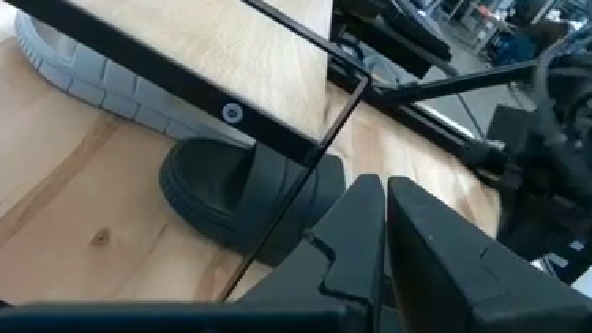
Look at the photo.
Operator: From the fingertips, how far forward (along the gripper axis) is the black slide located at column 224, row 180?
a: 18 centimeters b: 11 centimeters
Robot: a
Operator: Which side of the fingers is the light grey slide located at column 79, row 71 on, and how far over?
a: right by 17 centimeters b: left by 17 centimeters
Robot: b
Operator: If you want to line up with the black slide located at column 224, row 180, is it a left or a right move?
a: right b: left
Robot: b
Operator: Along the approach direction, how far is the light grey slide located at column 79, row 71 past the fingertips?
a: 20 centimeters b: 13 centimeters
Robot: a
